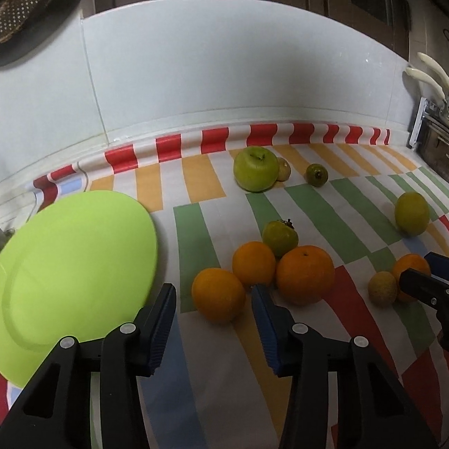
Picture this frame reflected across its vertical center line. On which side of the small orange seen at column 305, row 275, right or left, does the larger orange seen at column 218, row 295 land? Right
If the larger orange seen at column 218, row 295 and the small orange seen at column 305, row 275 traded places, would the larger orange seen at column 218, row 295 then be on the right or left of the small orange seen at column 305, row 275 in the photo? Right
